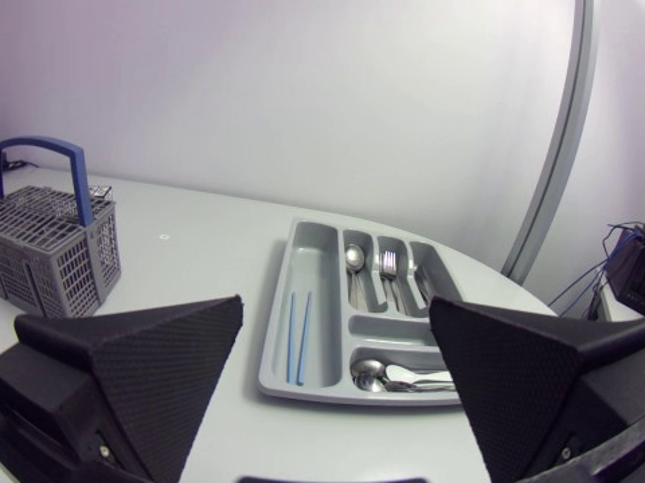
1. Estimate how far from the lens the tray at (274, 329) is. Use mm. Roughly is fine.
326
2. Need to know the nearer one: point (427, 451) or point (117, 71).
point (427, 451)
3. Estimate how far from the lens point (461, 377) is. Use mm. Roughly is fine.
77
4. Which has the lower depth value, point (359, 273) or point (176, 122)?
point (359, 273)
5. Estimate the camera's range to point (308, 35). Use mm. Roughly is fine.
605
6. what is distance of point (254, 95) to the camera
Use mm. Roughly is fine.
670
